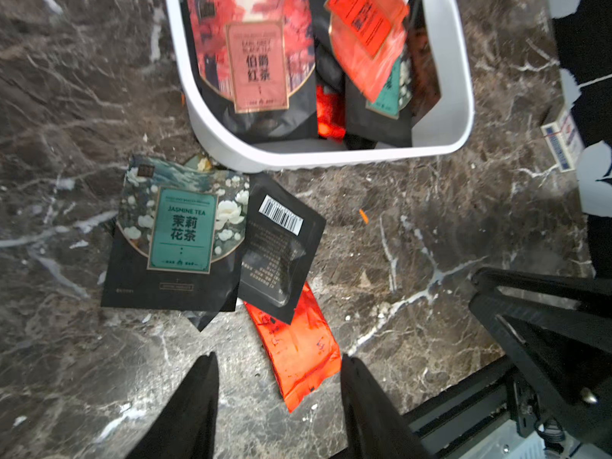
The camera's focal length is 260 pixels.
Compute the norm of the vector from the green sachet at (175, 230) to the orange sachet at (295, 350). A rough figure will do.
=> 12 cm
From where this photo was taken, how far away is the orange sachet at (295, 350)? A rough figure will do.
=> 19 cm
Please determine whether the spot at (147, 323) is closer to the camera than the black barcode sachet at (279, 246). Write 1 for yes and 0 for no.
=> 1
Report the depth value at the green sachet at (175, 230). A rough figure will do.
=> 16 cm
